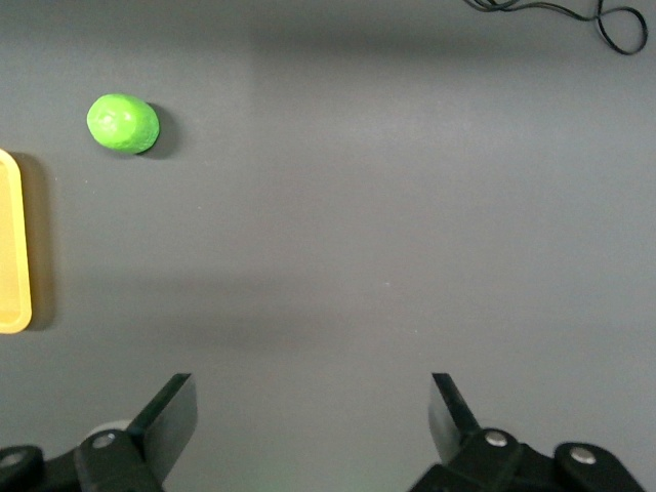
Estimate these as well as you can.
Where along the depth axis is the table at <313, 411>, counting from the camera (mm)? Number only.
624
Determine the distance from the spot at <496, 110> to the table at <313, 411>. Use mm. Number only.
519
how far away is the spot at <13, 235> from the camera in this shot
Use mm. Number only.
566
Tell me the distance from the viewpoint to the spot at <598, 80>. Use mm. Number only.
525
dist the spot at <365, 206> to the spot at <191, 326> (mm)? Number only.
316
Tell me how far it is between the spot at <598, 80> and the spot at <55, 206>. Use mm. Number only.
769
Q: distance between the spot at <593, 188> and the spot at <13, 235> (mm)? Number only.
829
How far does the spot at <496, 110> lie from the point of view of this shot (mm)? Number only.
533
